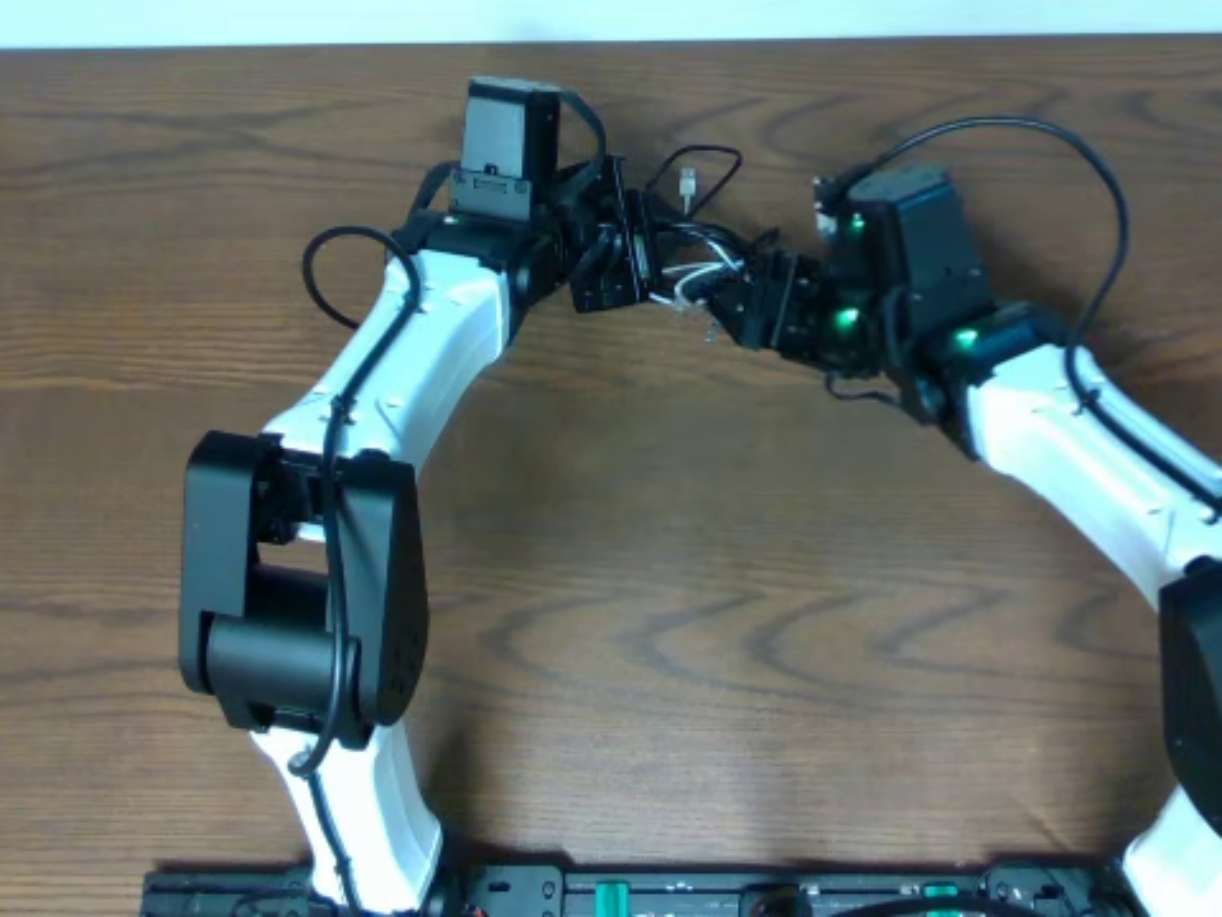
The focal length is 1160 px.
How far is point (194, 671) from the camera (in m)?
0.507
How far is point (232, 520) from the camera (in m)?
0.488
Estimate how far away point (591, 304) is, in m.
0.825
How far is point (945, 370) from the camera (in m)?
0.623
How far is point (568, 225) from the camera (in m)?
0.759
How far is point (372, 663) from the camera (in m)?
0.494
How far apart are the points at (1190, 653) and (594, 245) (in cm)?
45.9
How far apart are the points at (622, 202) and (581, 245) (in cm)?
4.8
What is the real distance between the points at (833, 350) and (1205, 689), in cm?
35.5
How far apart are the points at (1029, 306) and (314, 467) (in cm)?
38.9
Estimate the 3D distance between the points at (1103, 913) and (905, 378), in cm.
34.7
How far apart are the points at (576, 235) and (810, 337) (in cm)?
16.7
